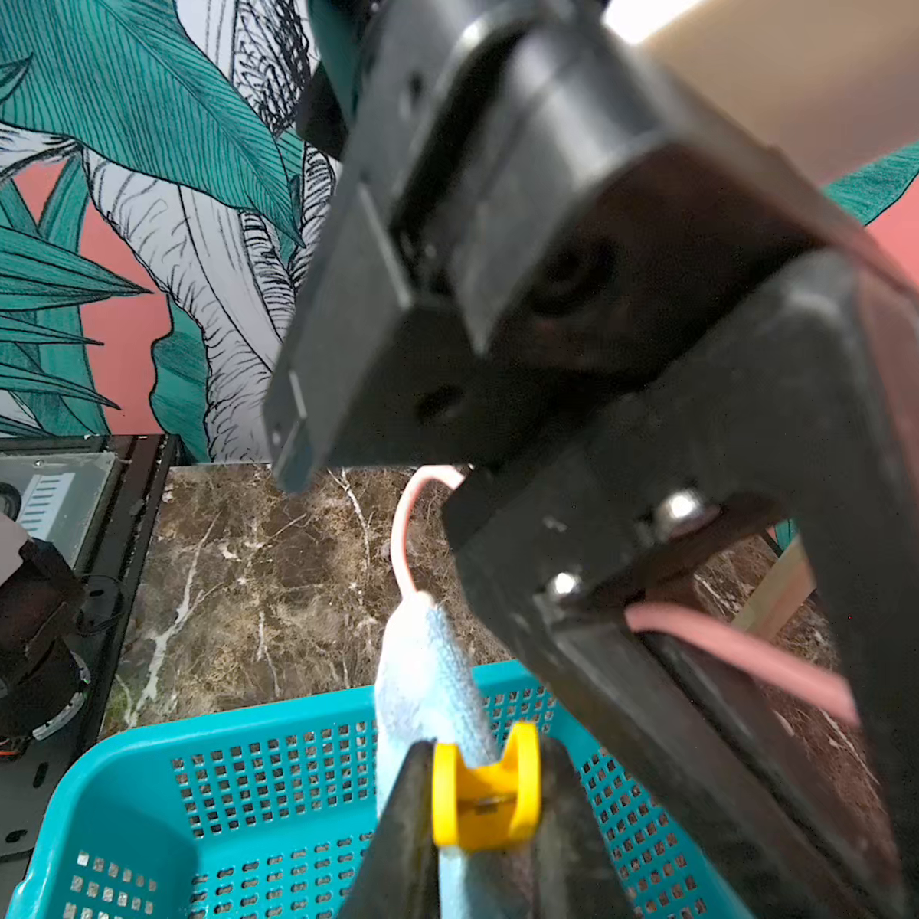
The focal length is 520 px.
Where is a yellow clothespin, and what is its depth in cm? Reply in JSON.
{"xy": [485, 796], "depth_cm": 8.3}
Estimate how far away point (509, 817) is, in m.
0.082
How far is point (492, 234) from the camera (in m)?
0.043
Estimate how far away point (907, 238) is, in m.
0.508
